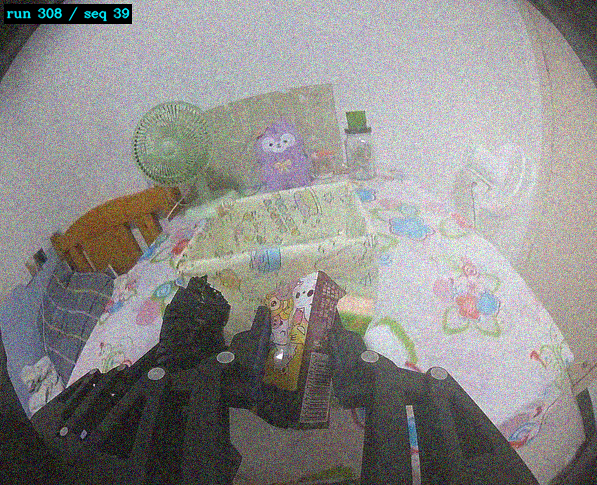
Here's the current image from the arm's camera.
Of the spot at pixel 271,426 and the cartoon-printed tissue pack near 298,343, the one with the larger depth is the spot at pixel 271,426.
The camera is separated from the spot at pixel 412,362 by 18 centimetres.
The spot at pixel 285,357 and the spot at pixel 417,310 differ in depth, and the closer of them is the spot at pixel 285,357.
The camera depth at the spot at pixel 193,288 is 13 centimetres.
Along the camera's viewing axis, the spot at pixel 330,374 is 9 centimetres out.
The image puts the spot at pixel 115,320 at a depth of 31 centimetres.
